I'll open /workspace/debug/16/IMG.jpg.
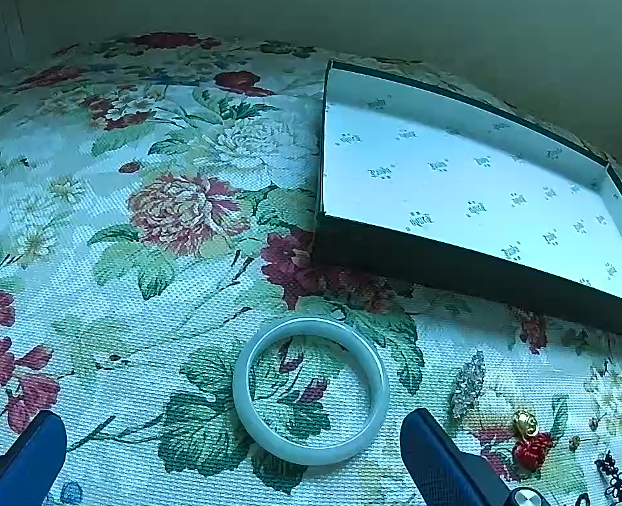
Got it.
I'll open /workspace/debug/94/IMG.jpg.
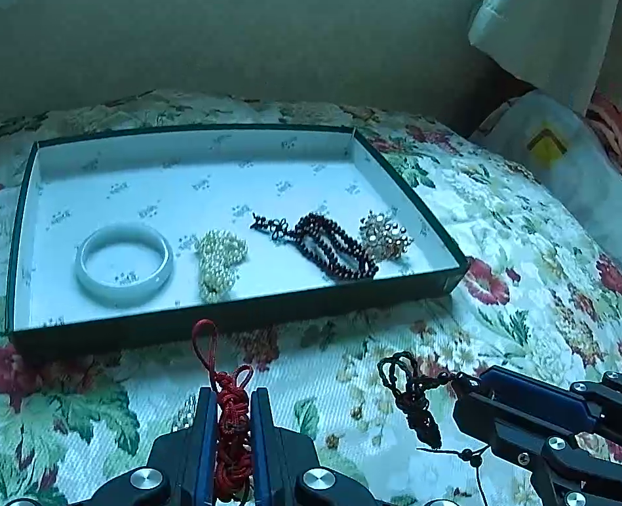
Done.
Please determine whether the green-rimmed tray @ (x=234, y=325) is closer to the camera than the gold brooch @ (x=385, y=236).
Yes

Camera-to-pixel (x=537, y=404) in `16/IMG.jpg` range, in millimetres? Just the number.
190

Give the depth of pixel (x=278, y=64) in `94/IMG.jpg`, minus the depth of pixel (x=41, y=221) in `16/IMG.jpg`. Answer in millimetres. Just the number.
405

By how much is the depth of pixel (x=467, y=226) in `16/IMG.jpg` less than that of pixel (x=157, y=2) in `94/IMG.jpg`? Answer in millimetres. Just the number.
186

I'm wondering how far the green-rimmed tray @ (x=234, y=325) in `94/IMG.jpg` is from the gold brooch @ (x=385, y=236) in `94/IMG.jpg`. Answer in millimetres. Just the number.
159

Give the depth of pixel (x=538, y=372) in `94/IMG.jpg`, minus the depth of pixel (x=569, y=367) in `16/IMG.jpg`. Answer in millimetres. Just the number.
93

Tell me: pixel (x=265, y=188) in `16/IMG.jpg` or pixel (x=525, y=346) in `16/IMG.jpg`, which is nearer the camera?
pixel (x=525, y=346) in `16/IMG.jpg`

